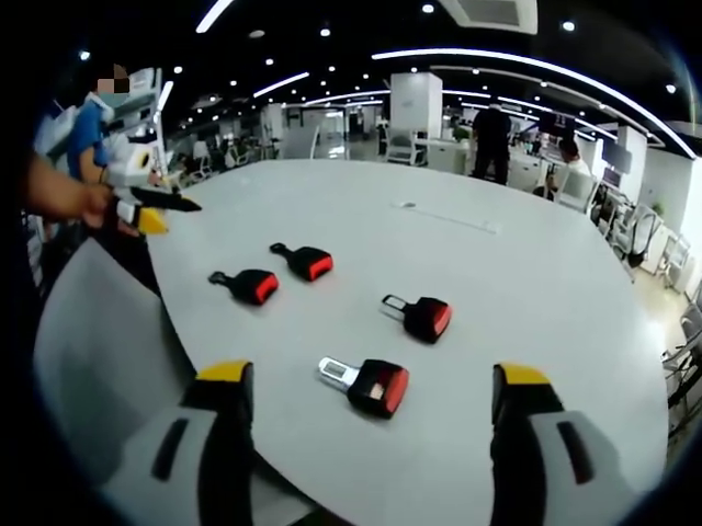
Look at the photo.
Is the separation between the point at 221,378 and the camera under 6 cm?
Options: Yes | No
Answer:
No
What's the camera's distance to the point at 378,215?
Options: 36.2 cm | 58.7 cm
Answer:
58.7 cm
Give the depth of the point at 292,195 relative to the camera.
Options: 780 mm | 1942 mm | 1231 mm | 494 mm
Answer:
780 mm
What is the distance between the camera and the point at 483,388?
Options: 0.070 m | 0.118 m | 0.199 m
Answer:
0.199 m
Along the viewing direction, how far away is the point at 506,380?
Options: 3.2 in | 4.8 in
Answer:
3.2 in
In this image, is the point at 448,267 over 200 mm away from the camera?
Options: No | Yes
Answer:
Yes
